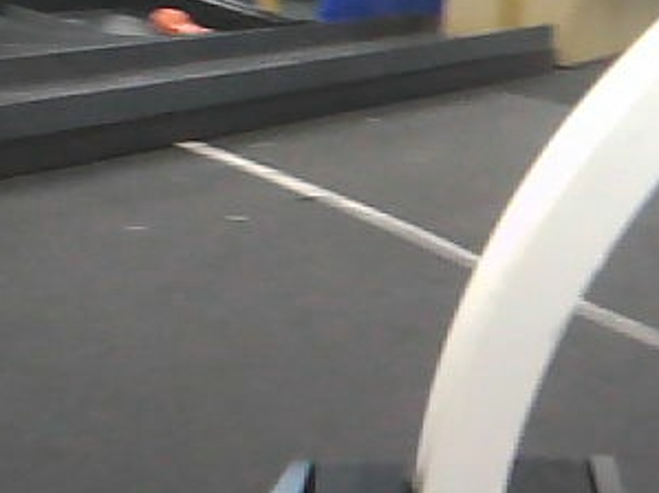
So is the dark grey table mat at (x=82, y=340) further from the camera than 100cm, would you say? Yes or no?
No.

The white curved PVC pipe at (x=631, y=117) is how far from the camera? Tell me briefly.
10.0cm from the camera.

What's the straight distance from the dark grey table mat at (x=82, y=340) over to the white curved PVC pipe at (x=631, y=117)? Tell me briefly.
Looks like 78.2cm.

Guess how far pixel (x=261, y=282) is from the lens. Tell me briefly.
About 95.9cm.

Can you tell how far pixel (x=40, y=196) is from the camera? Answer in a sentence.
I'd say 111.4cm.

